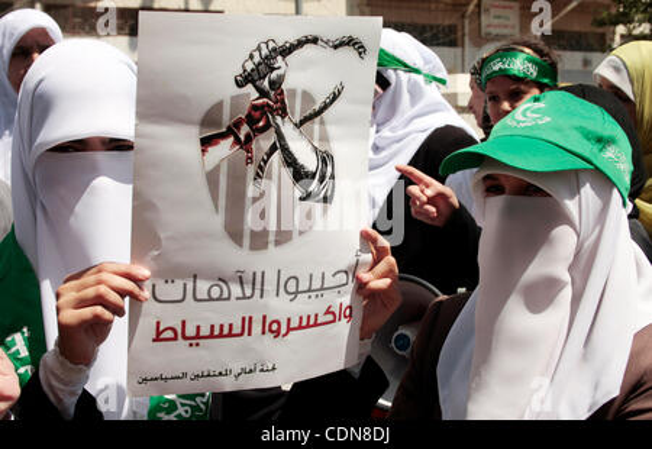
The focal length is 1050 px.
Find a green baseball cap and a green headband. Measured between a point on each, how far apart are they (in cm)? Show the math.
Green baseball cap: at (554, 141), depth ≈ 130.2 cm
Green headband: at (517, 68), depth ≈ 215.6 cm
Gap across the image ≈ 24.4 cm
Depth gap = 215.6 − 130.2 = 85.4 cm
Straight-line distance = √(gap across the image² + depth gap²) = √(24.4² + 85.4²) = 88.8 cm
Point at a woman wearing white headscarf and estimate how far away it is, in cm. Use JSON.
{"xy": [90, 228], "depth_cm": 134.8}
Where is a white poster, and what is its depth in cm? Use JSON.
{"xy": [248, 197], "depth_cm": 120.7}
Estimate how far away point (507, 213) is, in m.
1.355
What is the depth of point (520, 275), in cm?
133.5
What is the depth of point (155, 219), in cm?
117.3
